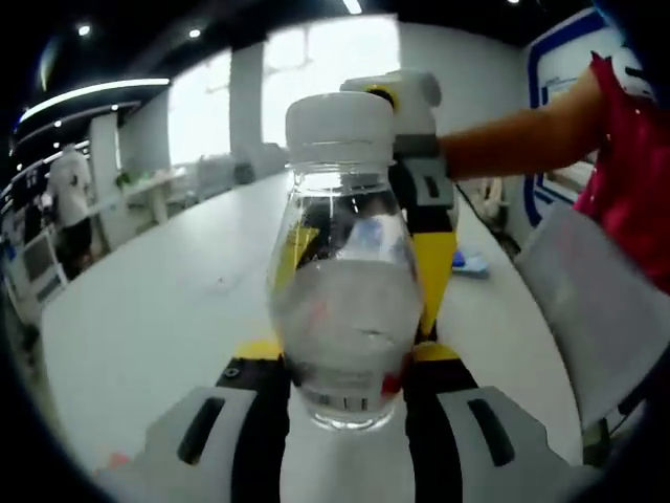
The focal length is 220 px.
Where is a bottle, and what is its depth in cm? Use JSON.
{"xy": [345, 293], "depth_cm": 6.4}
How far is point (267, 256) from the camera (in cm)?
45.9
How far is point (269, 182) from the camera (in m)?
1.207
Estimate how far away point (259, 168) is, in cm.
138.2
